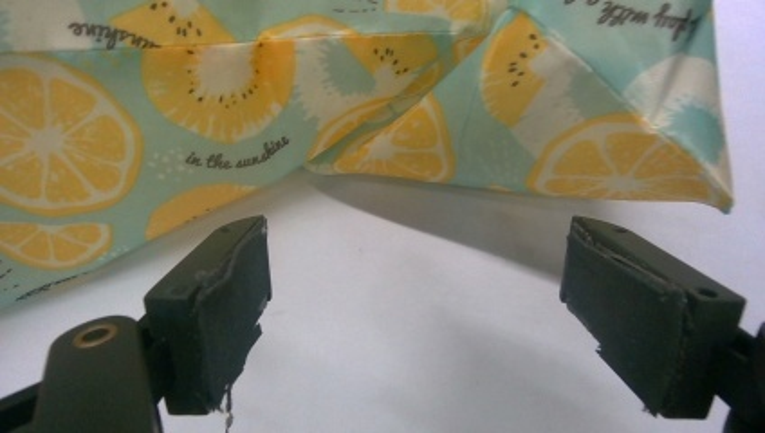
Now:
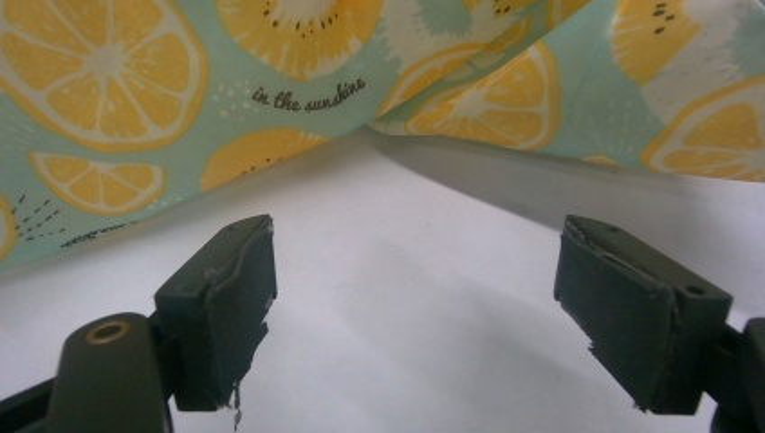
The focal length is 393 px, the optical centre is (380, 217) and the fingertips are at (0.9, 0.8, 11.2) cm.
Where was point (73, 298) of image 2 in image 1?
[30, 341]
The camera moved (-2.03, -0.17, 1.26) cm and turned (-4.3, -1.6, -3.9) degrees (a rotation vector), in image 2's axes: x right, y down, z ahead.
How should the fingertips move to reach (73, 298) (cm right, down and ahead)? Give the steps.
In image 1: (30, 341)
Lens distortion: small
Corrected for the turn = (30, 341) rotated by (4.3, 1.6, 3.9) degrees = (49, 284)
Disparity in x = 49 - 73 = -24 px
Pixels from centre = 49 - 380 = -331 px
Depth = (focal length · move right - pixels from centre · move ahead) / disparity = (393 · (-2.03) - (-331) · 1.26) / (-24) = (-797.79 - (-417.06)) / (-24) = -380.73 / (-24) = 15.9 cm
Right of the camera ≈ -12.6 cm
Down from the camera ≈ 3.3 cm
From the fingertips = (right, down, depth) - fingertips = (-12.6, 3.3, 15.9) - (0.9, 0.8, 11.2) = (-13.5, 2.5, 4.7) cm
Would the fingertips close on that exact spot? no
